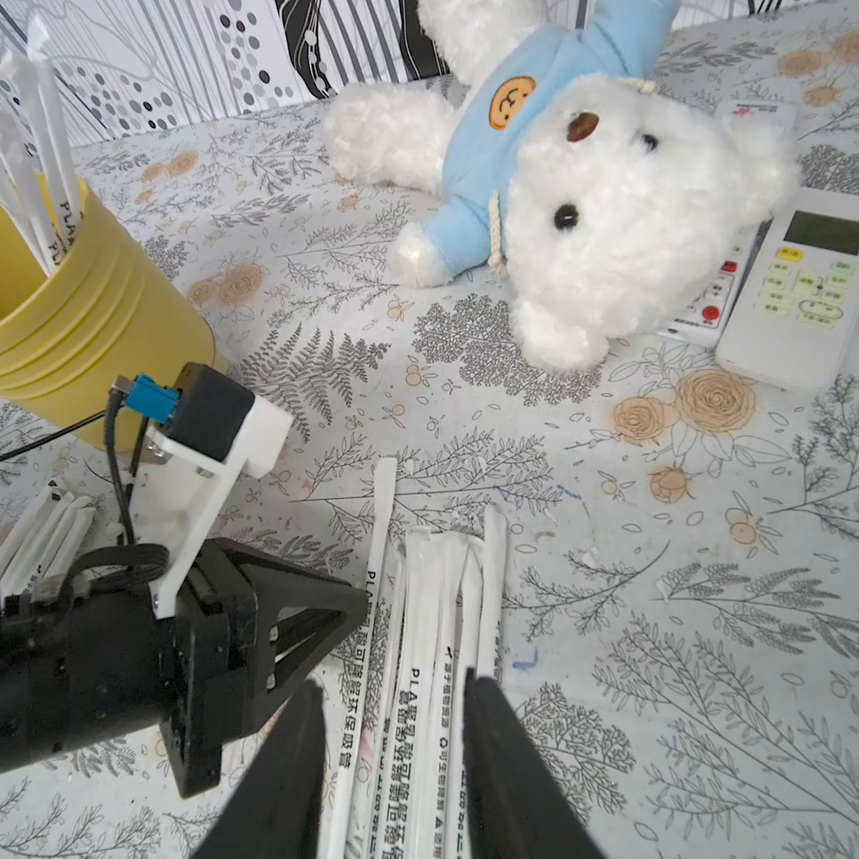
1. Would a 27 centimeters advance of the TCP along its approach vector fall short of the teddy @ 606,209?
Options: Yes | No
No
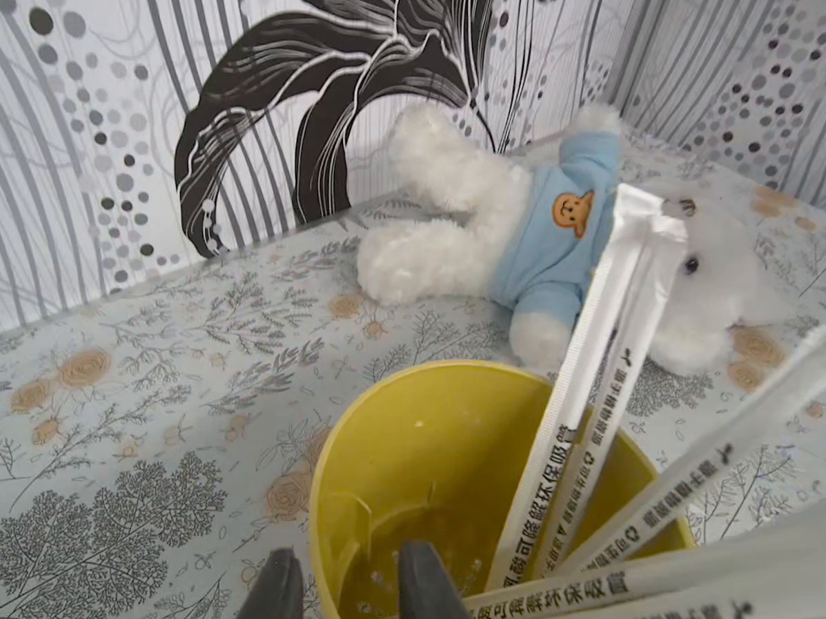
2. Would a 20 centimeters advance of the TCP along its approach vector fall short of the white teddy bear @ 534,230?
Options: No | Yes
Yes
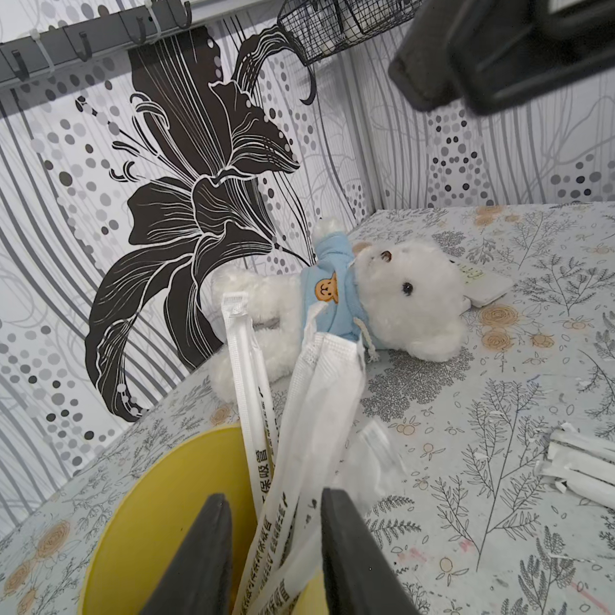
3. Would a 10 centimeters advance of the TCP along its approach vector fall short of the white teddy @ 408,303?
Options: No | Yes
Yes
